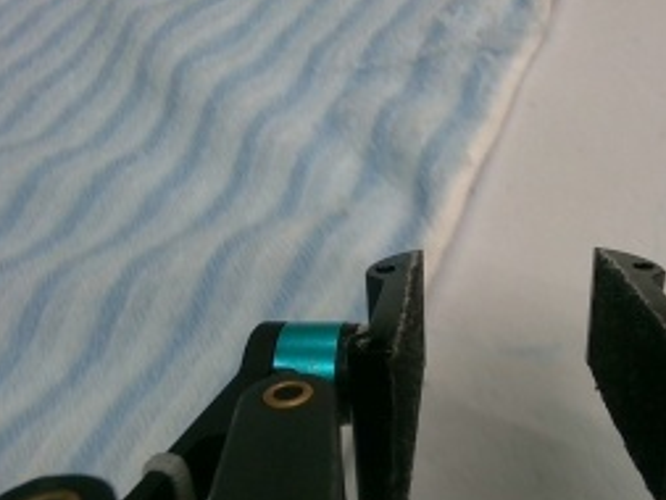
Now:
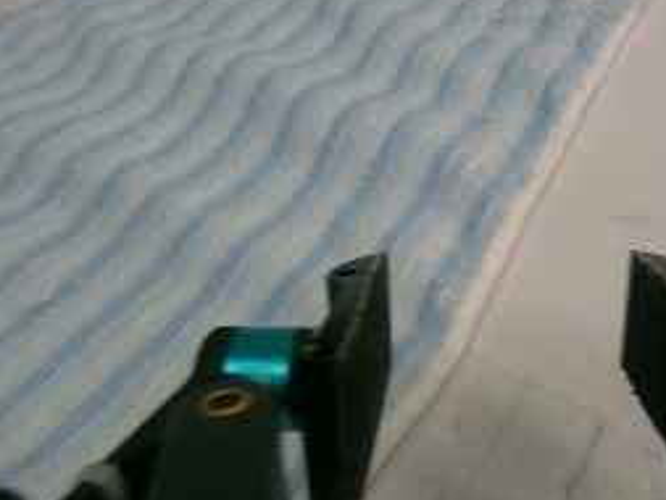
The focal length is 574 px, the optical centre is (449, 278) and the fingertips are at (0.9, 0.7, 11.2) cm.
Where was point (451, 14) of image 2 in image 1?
[304, 66]
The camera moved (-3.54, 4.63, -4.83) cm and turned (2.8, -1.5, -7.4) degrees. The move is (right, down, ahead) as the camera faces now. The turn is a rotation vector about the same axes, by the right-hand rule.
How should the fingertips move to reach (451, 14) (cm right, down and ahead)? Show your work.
Same point in image 1: (304, 66)
Lens distortion: small
Corrected for the turn = (304, 66) rotated by (-2.8, 1.5, 7.4) degrees = (348, 83)
Disparity in x = 348 − 451 = -103 px
Pixels from centre = 348 − 449 = -101 px
Depth = (focal length × move right − pixels from centre × move ahead) ÷ disparity = (574 × (-3.54) − (-101) × (-4.83)) ÷ (-103) = (-2031.96 − 487.83) ÷ (-103) = -2519.79 ÷ (-103) = 24.5 cm
Right of the camera = (x − centre x) × depth ÷ focal length = (451 − 449) × 24.5 ÷ 574 = 0.1 cm
Down from the camera = (y − centre y) × depth ÷ focal length = (14 − 278) × 24.5 ÷ 574 = -11.3 cm
Offset = (right, down, depth) − fingertips = (0.1, -11.3, 24.5) − (0.9, 0.7, 11.2) = (-0.8, -12.0, 13.3) cm
Would the fingertips close on that exact spot? no
